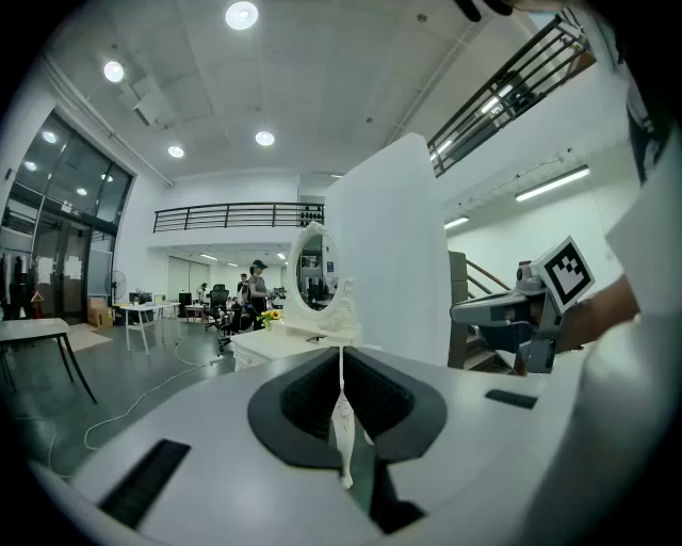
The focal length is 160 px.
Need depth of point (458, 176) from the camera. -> 249cm.
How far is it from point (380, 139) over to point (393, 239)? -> 470cm.
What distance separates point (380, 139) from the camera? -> 392cm.
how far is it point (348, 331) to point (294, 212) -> 439cm.
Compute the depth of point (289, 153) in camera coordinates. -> 397cm.
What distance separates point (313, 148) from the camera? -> 400cm.
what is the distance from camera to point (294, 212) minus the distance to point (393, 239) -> 345cm.
